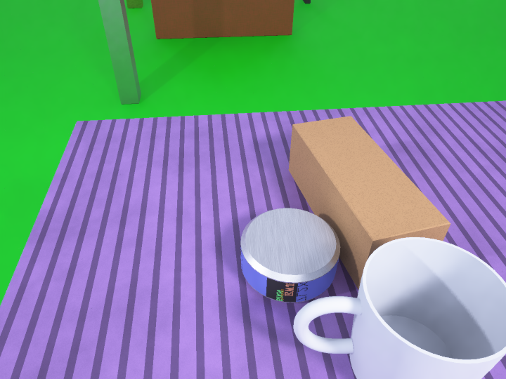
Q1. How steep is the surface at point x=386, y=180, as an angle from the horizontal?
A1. 0 deg.

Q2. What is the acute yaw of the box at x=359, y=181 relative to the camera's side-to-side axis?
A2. 74 deg.

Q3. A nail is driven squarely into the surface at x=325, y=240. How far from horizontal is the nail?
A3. 90 deg.

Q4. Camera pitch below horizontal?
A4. 40 deg.

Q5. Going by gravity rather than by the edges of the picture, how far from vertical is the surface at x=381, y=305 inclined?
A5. 5 deg.

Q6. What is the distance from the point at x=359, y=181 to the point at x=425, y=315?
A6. 4.8 in.

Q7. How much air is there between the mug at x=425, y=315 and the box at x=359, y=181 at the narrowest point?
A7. 0.9 in.

